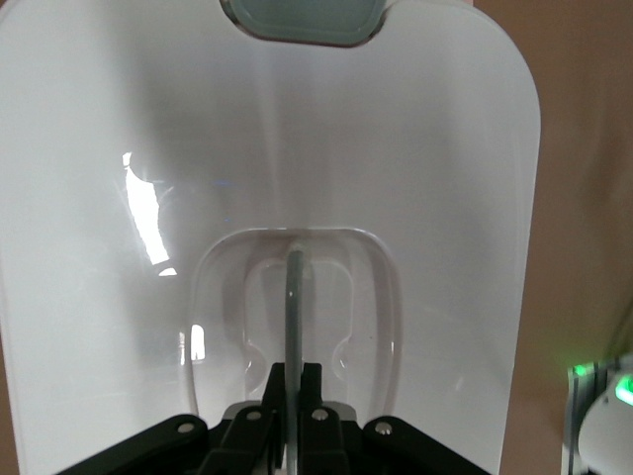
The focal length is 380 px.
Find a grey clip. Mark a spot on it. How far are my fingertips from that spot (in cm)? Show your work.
Where the fingertips would meet: at (295, 386), depth: about 16.4 cm
Grey clip: at (301, 21), depth: about 20.6 cm
Ahead = object depth - fingertip depth = 20.6 - 16.4 = 4.2 cm
Right of the fingertips: about 0.0 cm
Down from the fingertips: about -18.1 cm
Distance = sqrt(ahead^2 + right^2 + down^2) = sqrt(4.2^2 + 0.0^2 + (-18.1)^2) = 18.6 cm
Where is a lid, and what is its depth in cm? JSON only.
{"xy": [416, 148], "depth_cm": 23.8}
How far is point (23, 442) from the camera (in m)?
0.205
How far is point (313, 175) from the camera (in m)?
0.227
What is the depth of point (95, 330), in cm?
21.4
